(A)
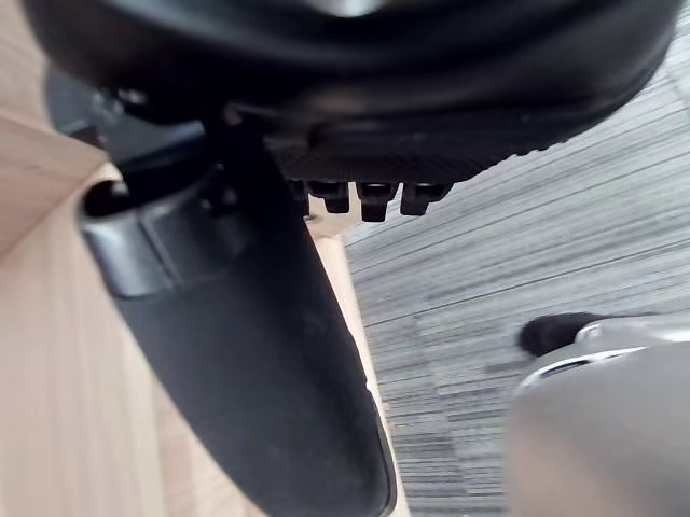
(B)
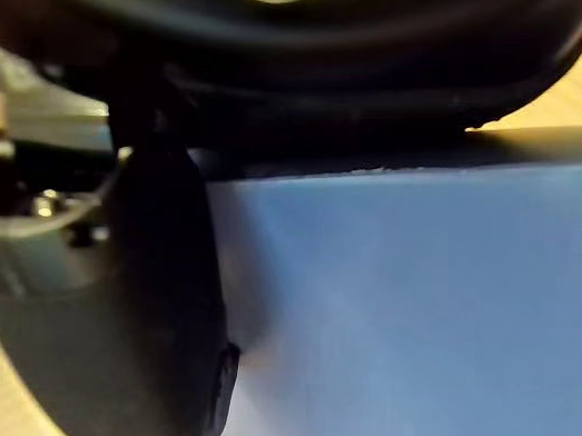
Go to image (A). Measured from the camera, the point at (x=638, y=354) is 16.4 cm away.
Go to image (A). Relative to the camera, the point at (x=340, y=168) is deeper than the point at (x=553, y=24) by 2.9 cm.
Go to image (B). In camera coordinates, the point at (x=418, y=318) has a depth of 6.4 cm.
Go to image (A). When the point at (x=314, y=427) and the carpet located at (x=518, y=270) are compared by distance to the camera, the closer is the point at (x=314, y=427).
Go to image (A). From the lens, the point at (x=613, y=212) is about 50.2 cm away.
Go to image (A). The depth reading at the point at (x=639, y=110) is 49.7 cm.
